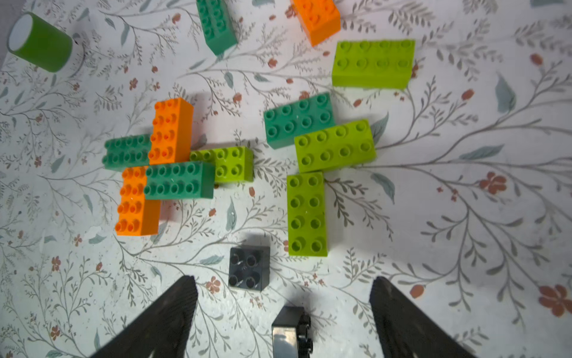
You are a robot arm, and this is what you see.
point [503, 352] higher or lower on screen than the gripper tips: lower
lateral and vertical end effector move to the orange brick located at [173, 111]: 5 inches to the left; 2 inches up
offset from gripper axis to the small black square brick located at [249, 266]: 1 inch to the left; 2 inches down
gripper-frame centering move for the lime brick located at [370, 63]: 3 inches to the right; 4 inches up
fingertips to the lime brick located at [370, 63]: 7 inches
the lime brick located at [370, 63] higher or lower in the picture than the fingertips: higher
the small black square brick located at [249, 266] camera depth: 7 inches
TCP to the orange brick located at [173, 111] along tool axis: 6 inches
